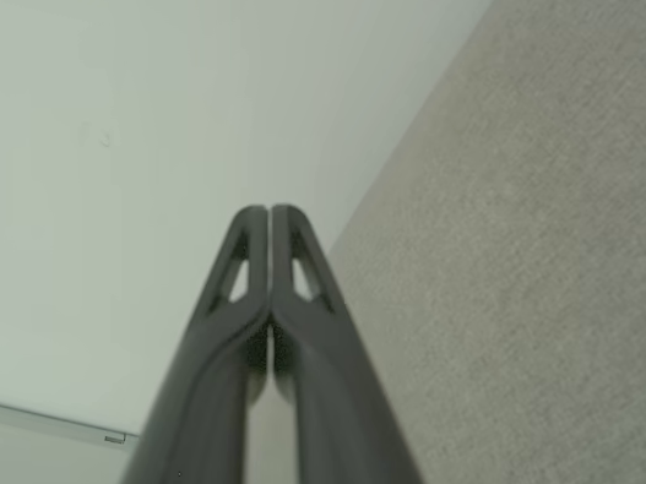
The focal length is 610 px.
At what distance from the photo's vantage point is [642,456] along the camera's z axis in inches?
7.85

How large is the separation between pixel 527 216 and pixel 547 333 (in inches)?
2.29

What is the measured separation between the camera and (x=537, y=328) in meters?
0.254

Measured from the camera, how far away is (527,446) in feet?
0.798

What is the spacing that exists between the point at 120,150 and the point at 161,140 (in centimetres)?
5.4

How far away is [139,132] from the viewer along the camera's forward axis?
682 mm

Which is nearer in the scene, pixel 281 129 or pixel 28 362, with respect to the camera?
pixel 281 129

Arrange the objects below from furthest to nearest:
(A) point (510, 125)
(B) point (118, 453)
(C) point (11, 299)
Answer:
1. (B) point (118, 453)
2. (C) point (11, 299)
3. (A) point (510, 125)

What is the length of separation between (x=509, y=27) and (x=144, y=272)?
0.625 m

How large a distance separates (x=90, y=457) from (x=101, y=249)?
483 mm

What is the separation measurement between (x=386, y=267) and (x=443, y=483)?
0.154 metres

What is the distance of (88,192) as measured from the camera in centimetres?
74.1

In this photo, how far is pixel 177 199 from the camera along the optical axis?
0.747 m

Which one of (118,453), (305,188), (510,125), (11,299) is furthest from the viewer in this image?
(118,453)

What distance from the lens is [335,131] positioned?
685mm

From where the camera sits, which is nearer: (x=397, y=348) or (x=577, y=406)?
(x=577, y=406)

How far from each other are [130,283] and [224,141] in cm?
29.0

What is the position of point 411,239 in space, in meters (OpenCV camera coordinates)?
(0.055, -0.003, 0.387)

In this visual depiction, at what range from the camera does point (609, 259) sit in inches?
9.04

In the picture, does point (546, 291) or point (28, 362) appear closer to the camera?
point (546, 291)

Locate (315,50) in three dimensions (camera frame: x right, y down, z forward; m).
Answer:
(-0.008, -0.203, 0.618)

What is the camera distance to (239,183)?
0.731m

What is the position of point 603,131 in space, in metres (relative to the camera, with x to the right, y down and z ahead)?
(0.114, -0.045, 0.250)
